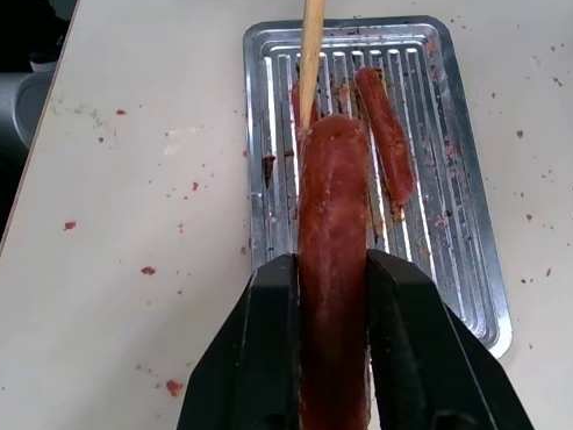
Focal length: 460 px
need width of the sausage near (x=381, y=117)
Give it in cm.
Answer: 1.8 cm
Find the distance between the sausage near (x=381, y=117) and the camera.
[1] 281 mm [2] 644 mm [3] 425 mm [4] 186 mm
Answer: 1
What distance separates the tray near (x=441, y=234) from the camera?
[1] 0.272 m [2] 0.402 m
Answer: 1
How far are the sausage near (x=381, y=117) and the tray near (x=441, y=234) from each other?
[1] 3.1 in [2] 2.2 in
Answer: 1
